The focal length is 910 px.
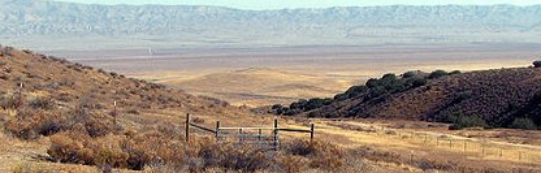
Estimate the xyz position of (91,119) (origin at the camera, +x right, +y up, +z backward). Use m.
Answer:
(-4.74, -0.86, -24.13)

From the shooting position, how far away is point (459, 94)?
7410 centimetres

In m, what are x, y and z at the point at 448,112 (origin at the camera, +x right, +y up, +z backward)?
(13.67, -2.00, -70.18)

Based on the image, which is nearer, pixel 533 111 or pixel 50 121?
pixel 50 121

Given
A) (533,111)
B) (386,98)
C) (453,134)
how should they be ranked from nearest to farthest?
(453,134)
(533,111)
(386,98)

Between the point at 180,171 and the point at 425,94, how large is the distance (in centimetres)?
6119

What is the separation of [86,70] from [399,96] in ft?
99.9

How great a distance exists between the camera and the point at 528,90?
70.6 m

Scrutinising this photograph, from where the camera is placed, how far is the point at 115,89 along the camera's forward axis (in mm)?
52964

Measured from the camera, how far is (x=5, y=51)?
58.5 meters

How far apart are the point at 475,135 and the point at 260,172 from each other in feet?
110

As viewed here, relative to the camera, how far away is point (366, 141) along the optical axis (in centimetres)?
3998

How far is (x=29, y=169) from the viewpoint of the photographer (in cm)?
1646

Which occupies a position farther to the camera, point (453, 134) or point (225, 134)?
point (453, 134)

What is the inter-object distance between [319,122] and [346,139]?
43.6ft

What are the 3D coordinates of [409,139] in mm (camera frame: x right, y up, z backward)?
(6645, -2556, -43740)

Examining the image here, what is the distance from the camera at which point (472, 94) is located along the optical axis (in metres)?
73.5

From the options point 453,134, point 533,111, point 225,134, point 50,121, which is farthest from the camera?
point 533,111

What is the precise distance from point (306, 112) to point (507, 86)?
55.2 ft

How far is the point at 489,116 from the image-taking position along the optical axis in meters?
67.7

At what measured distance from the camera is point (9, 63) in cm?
5328

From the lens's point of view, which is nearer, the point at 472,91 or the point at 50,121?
the point at 50,121

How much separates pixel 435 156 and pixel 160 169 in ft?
61.3
